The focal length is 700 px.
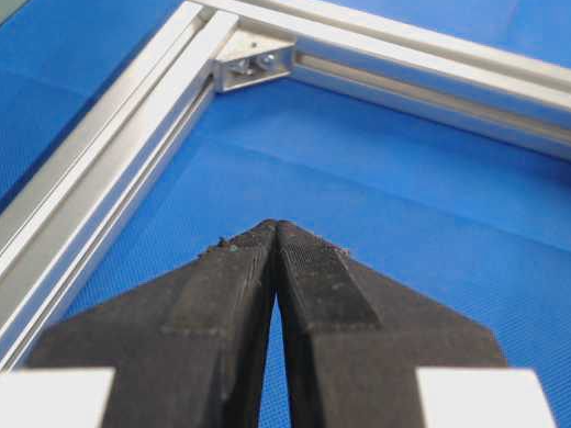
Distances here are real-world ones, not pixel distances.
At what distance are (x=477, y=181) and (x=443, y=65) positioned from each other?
0.182 ft

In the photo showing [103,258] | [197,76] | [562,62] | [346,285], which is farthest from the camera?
[562,62]

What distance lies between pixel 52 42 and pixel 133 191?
0.404 ft

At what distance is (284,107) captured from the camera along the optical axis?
335 millimetres

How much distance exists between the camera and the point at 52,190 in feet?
0.863

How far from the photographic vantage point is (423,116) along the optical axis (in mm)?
335

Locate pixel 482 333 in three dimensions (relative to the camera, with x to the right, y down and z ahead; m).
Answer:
(0.021, 0.013, 0.075)

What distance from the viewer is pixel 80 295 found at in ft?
0.852

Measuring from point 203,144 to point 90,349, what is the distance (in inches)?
9.76

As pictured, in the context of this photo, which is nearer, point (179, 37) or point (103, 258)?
point (103, 258)

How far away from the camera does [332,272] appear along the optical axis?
0.103m

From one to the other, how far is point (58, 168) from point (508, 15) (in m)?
0.269

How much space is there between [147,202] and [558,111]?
18.3 cm

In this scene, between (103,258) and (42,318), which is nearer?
(42,318)

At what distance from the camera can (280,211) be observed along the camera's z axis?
293mm

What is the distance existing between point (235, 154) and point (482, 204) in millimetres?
110

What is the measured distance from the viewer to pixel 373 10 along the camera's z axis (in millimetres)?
395

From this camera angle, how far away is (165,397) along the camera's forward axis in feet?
0.214

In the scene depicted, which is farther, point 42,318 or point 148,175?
point 148,175

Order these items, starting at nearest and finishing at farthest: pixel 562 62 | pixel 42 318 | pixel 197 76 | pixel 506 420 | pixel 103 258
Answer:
pixel 506 420
pixel 42 318
pixel 103 258
pixel 197 76
pixel 562 62

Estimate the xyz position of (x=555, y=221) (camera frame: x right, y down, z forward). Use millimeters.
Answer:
(115, 3, 300)

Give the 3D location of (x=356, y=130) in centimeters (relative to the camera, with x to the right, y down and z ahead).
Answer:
(3.3, -3.9, 32.9)

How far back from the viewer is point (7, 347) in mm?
228
